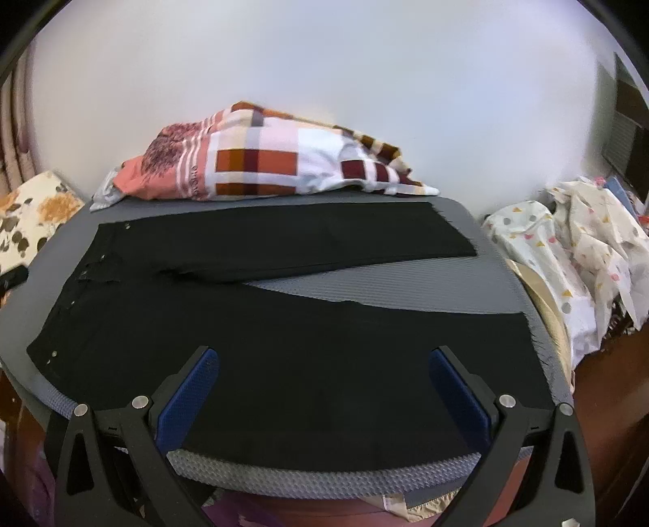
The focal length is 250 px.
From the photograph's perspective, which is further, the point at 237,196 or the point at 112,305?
the point at 237,196

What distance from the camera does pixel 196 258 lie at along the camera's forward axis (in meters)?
0.320

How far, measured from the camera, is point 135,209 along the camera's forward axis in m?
0.463

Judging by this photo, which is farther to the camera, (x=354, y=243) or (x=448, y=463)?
(x=354, y=243)

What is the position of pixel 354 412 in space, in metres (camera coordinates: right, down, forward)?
(0.028, 0.124, 0.201)

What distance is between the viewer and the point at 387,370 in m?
0.235

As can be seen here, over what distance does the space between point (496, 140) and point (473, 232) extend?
375mm

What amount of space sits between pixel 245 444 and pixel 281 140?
1.633ft

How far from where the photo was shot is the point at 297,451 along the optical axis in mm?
171

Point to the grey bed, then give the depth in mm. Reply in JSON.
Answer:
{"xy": [479, 280], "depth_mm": 345}

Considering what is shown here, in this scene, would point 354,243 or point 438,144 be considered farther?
point 438,144

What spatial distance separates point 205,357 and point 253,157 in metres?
0.435

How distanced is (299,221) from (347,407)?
310mm

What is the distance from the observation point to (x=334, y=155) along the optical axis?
0.484 metres

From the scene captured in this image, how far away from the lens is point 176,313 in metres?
0.248

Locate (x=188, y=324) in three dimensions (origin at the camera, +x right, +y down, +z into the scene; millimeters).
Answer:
(-147, 54, 244)

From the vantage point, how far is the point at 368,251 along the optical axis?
37.4 centimetres

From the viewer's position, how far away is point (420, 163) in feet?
1.984
